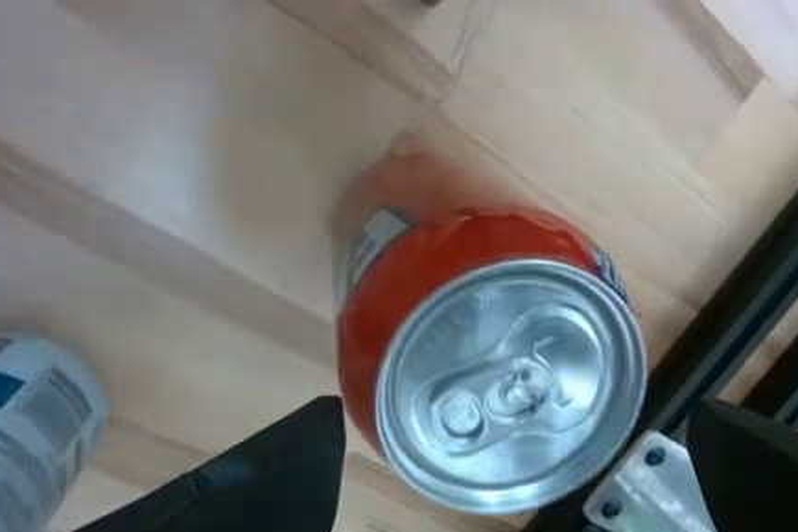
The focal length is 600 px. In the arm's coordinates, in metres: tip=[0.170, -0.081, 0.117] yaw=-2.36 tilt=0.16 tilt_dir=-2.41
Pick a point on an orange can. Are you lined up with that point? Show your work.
Orange can: at (492, 376)
Spot straight below the gripper: (528, 411)
Error right in the picture ≈ -0.006 m
Error up in the picture ≈ 0.008 m
Picture right, in the arm's axes = (cos(yaw), sin(yaw)) = (cos(-2.36), sin(-2.36)) = (-0.710, -0.704)
Picture up, in the arm's axes = (-sin(yaw), cos(yaw)) = (0.704, -0.710)
Move = error right * picture right + error up * picture up = -0.006 * (-0.710, -0.704) + 0.008 * (0.704, -0.710) = (0.010, -0.001) m
New position = tip + move = (0.170, -0.081) + (0.010, -0.001) = (0.180, -0.082) m
Distance to move = sqrt(0.010^2 + (-0.001)^2) = 0.010 m
Lined up (within 0.02 m)? 0.010 < 0.02, so yes
